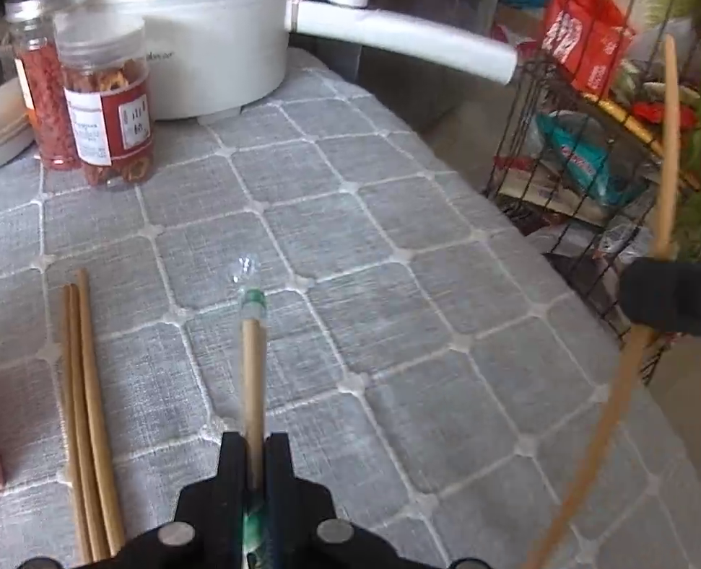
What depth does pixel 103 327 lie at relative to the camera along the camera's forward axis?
0.208 meters

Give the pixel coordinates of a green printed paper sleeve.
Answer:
(251, 380)

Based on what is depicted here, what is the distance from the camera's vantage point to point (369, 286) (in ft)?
0.862

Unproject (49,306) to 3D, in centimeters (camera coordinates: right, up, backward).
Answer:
(-16.6, -0.9, -20.7)

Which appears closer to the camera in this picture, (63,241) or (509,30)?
(63,241)

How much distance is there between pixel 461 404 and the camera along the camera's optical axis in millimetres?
223

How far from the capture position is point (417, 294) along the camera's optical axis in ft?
0.873

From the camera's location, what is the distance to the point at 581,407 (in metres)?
0.235

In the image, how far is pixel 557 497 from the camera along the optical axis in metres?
0.196

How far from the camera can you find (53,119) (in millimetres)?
250

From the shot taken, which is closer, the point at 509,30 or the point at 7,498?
the point at 7,498

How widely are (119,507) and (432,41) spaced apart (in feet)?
1.294

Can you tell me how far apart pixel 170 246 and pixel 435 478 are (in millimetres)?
198

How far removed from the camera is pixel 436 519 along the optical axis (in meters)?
0.180

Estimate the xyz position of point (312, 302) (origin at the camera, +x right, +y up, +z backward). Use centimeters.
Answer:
(-2.1, -1.0, -24.7)

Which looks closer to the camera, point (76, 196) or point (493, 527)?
point (493, 527)

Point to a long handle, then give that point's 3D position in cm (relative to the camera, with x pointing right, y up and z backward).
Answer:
[406, 40], at (5.7, 20.8, -33.8)

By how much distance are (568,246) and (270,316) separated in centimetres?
34.4

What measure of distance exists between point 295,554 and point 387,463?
0.430 ft

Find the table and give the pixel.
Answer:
(381, 286)
